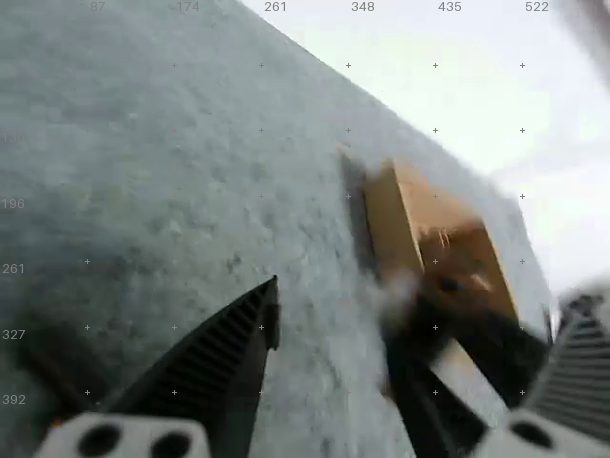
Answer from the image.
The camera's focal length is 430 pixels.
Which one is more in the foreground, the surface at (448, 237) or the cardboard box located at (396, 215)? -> the cardboard box located at (396, 215)
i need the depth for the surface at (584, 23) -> 52.8 cm
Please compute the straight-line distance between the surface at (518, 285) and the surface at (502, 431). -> 57.0 cm
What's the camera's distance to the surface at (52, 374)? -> 16.6 cm
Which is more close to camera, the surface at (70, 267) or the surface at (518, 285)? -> the surface at (70, 267)
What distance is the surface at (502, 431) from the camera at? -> 7.1 cm
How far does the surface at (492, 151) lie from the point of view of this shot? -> 69.1 cm
